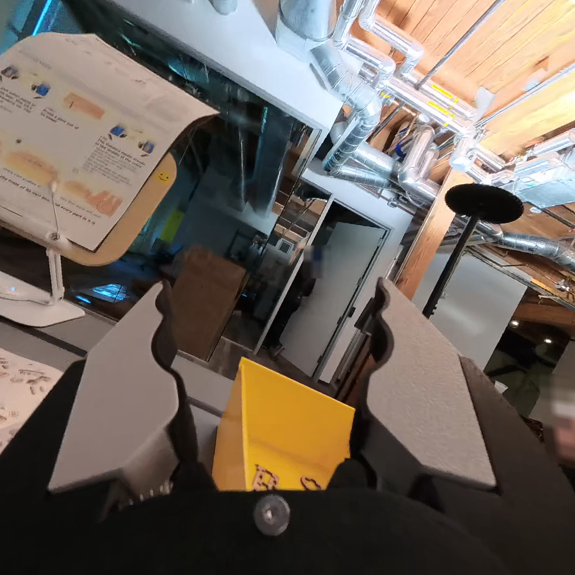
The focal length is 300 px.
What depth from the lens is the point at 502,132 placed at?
260.1cm

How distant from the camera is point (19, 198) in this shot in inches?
16.63

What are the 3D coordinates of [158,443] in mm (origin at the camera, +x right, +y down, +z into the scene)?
(-28, 34, 63)

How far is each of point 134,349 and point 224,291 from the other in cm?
276.6

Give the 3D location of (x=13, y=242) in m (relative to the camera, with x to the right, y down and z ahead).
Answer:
(-3.233, -0.515, 3.505)

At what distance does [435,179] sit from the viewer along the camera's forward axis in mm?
3644

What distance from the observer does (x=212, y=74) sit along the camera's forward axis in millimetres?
3421

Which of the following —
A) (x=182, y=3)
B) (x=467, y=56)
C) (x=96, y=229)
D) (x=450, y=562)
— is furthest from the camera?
(x=467, y=56)

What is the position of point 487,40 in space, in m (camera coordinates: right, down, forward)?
(1.582, -1.949, 2.591)

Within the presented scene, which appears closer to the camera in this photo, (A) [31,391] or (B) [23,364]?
(A) [31,391]

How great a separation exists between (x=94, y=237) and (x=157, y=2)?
3183 mm

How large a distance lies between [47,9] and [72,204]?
479.6 centimetres

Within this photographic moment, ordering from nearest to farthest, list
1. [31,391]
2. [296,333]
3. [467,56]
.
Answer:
[31,391] < [467,56] < [296,333]

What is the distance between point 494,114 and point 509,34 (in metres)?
0.528

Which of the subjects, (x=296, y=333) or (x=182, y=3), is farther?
(x=296, y=333)

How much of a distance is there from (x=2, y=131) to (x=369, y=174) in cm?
368.8

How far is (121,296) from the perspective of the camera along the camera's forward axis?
10.108 ft

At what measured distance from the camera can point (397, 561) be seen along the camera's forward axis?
4.4 centimetres

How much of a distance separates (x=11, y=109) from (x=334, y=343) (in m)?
4.109

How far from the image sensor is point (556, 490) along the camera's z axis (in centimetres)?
5.7

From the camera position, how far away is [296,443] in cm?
44.8

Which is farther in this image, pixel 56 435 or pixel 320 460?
pixel 320 460

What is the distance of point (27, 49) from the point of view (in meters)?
0.492
